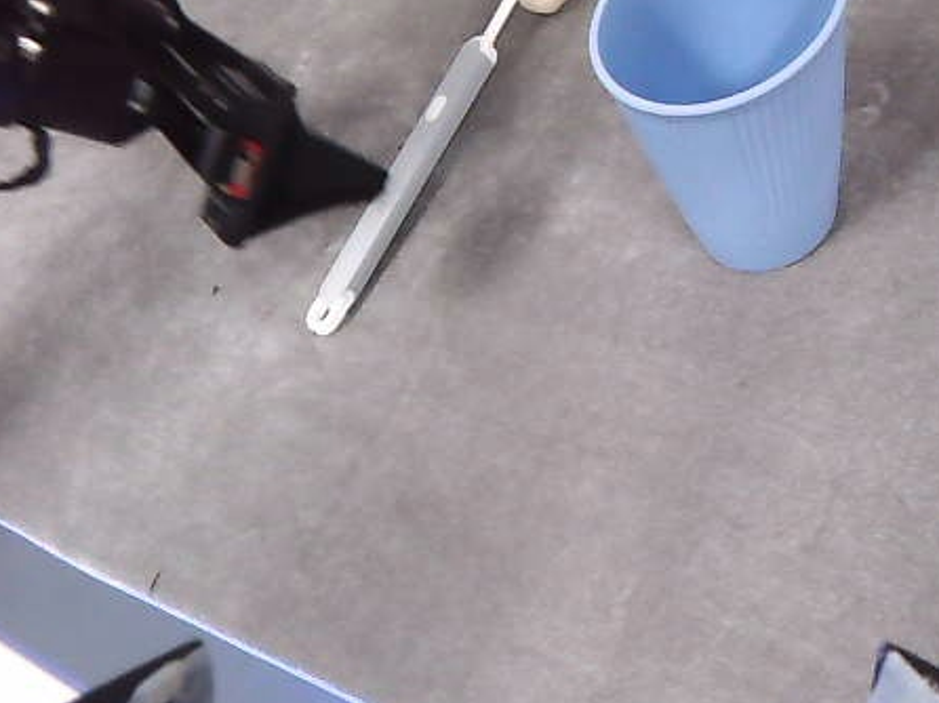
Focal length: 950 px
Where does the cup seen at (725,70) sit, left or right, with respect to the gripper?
right

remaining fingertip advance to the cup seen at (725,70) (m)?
around 0.27 metres

